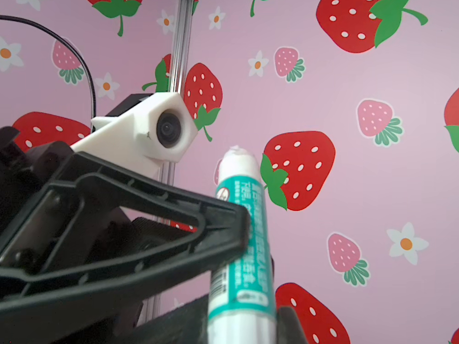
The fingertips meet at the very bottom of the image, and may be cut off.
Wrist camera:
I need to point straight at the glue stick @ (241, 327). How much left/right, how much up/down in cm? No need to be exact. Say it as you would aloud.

Left zero centimetres, up two centimetres

